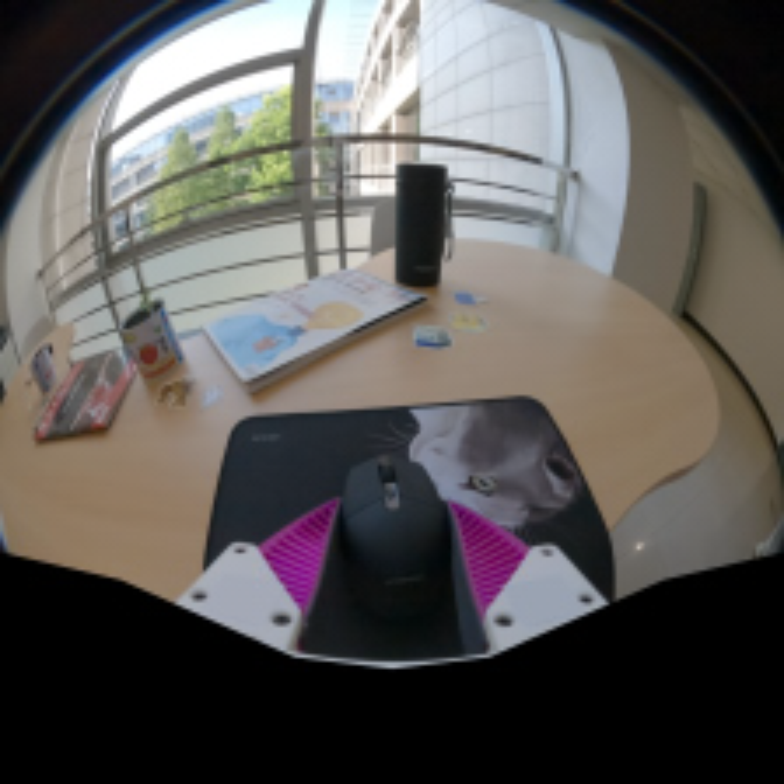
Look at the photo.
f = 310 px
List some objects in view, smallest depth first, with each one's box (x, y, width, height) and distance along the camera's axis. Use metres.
- black mouse pad: [203, 399, 413, 255]; 0.234 m
- cup: [119, 301, 63, 77]; 0.272 m
- small sticker: [200, 385, 24, 25]; 0.289 m
- small sticker: [413, 326, 39, 20]; 0.381 m
- black cylindrical speaker: [396, 164, 56, 123]; 0.391 m
- small sticker: [452, 312, 34, 20]; 0.412 m

